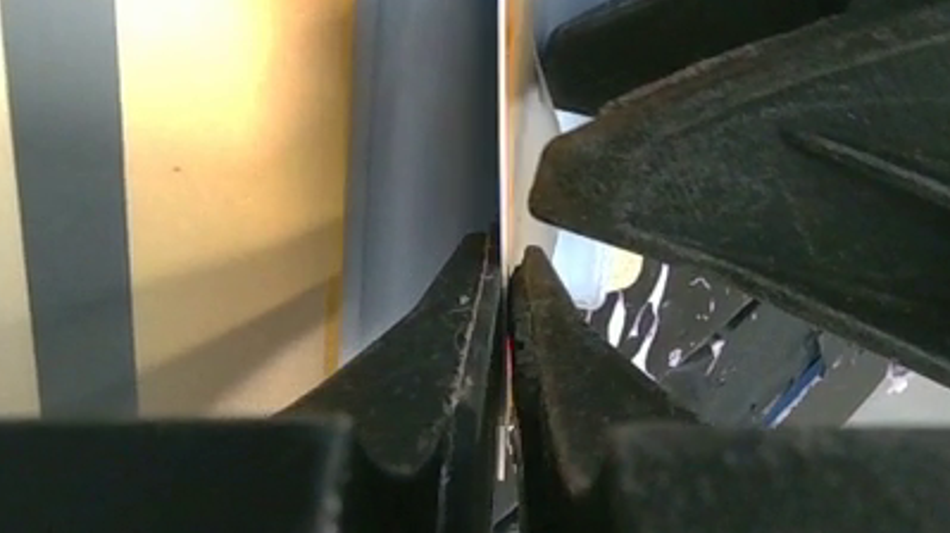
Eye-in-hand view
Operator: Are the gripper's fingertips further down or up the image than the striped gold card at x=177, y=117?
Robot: down
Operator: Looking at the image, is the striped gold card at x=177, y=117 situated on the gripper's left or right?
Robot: left
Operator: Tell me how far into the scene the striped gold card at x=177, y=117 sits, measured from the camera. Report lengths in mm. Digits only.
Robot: 119
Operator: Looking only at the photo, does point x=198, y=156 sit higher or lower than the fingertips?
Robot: higher
